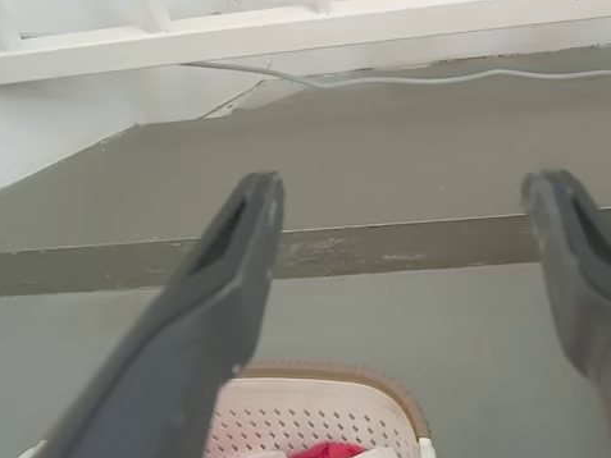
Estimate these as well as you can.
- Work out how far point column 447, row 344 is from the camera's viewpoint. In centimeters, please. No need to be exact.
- ~63 cm.
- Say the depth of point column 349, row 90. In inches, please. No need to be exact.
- ~35 in.
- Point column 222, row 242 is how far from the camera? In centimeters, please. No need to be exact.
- ~10 cm.
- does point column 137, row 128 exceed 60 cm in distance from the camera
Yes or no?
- Yes.
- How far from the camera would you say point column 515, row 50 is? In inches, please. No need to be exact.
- ~34 in.
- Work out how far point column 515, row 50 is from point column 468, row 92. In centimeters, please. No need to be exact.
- ~13 cm.
